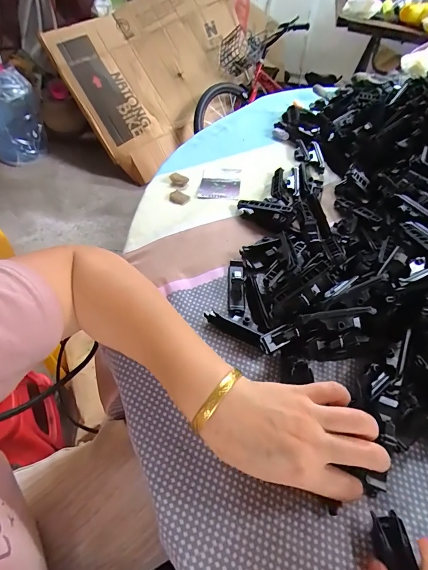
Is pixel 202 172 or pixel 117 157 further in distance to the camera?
pixel 117 157

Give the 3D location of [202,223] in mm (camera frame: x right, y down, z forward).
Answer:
(-16, -83, 453)

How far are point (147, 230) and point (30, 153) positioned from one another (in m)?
2.06

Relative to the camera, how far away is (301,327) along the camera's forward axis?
334 millimetres

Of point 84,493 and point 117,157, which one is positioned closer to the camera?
point 84,493

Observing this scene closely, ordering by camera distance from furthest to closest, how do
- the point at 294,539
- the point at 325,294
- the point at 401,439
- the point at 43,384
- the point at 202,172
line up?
the point at 43,384 → the point at 202,172 → the point at 325,294 → the point at 401,439 → the point at 294,539

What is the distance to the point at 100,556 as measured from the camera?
12.30 inches

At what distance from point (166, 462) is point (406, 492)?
0.646ft

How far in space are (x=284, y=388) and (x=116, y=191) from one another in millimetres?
1986

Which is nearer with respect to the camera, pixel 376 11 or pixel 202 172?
pixel 202 172

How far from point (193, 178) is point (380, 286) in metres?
0.33

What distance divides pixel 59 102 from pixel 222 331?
2.57m

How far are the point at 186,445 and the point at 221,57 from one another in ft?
7.15

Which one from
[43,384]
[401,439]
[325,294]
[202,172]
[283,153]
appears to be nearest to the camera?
[401,439]

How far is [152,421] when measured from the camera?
29.4 centimetres

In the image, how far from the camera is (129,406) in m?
0.30

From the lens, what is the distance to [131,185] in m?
2.07

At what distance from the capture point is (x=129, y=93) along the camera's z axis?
2.01 m

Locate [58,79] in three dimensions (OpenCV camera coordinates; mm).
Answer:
(-1021, -1346, 2168)

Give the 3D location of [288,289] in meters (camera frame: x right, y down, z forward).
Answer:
(0.081, 0.005, 0.364)

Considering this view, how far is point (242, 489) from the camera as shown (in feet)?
0.87

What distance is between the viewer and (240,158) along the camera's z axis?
590mm

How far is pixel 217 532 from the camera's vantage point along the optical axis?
0.811ft
